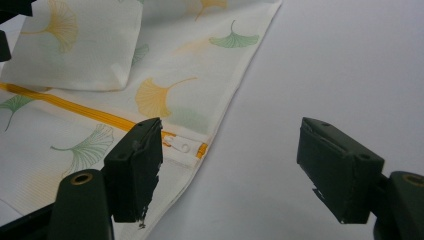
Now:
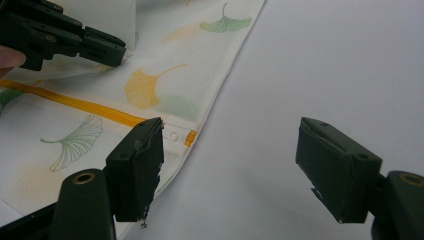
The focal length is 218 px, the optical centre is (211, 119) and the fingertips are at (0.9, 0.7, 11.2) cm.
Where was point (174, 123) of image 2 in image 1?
[185, 135]
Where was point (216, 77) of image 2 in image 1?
[226, 91]
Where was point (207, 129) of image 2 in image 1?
[218, 142]
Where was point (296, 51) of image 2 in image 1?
[303, 67]
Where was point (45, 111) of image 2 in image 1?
[55, 119]
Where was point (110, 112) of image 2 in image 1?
[121, 122]
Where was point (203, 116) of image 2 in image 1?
[213, 129]
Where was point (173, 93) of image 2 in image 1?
[184, 105]
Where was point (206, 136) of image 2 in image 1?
[217, 149]
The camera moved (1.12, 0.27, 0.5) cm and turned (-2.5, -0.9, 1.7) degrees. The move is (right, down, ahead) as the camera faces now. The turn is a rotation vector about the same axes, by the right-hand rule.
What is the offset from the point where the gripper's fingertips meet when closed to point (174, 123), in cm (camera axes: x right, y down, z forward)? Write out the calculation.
In image 1: (185, 135)
Lens distortion: small
With the camera's turn undone = (185, 135) rotated by (2.5, 0.9, -1.7) degrees = (189, 126)
Parallax in x = 189 - 174 = 15 px
Pixels from centre = 189 - 211 = -22 px
Depth = (focal length · move right - pixels from centre · move ahead) / parallax = (218 · 1.12 - (-22) · 0.5) / 15 = (244.16 - (-11)) / 15 = 255.16 / 15 = 17.0 cm
Right of the camera = (x - centre x) · depth / focal length = (174 - 211) · 17.0 / 218 = -2.9 cm
Down from the camera = (y - centre y) · depth / focal length = (123 - 119) · 17.0 / 218 = 0.3 cm
Offset = (right, down, depth) - fingertips = (-2.9, 0.3, 17.0) - (0.9, 0.7, 11.2) = (-3.8, -0.4, 5.8) cm
Is that point where the fingertips would close? no
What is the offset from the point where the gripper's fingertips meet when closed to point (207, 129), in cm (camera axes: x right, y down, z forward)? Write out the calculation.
In image 1: (218, 142)
Lens distortion: small
With the camera's turn undone = (218, 142) rotated by (2.5, 0.9, -1.7) degrees = (222, 132)
Parallax in x = 222 - 207 = 15 px
Pixels from centre = 222 - 211 = 11 px
Depth = (focal length · move right - pixels from centre · move ahead) / parallax = (218 · 1.12 - 11 · 0.5) / 15 = (244.16 - 5.5) / 15 = 238.66 / 15 = 15.9 cm
Right of the camera = (x - centre x) · depth / focal length = (207 - 211) · 15.9 / 218 = -0.3 cm
Down from the camera = (y - centre y) · depth / focal length = (129 - 119) · 15.9 / 218 = 0.7 cm
Offset = (right, down, depth) - fingertips = (-0.3, 0.7, 15.9) - (0.9, 0.7, 11.2) = (-1.2, 0.0, 4.7) cm
Is that point where the fingertips would close? no
